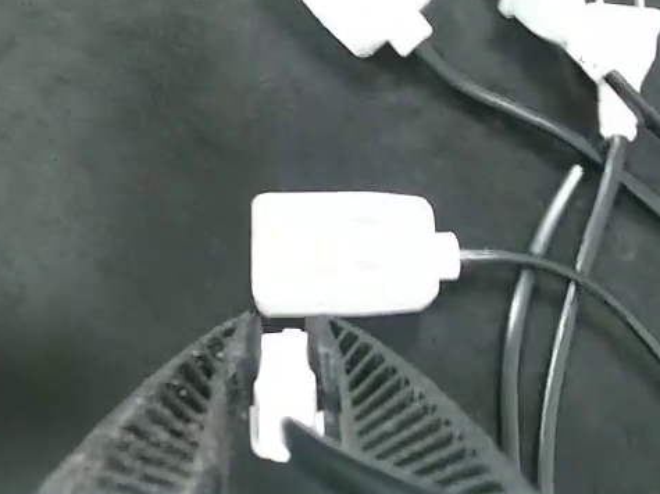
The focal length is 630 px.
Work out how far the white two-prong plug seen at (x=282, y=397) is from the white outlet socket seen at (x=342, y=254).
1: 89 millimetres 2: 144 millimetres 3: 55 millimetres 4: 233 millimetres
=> 3
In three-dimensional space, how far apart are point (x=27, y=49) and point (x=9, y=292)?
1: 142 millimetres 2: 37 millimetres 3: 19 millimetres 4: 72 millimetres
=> 4
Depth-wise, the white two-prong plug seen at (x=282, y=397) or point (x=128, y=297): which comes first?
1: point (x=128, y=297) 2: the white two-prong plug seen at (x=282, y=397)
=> 2
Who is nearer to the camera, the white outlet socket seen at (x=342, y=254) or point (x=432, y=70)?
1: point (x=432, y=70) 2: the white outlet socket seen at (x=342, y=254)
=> 2
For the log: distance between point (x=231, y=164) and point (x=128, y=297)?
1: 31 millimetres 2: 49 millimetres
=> 2
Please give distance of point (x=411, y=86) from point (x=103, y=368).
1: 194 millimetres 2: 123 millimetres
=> 2
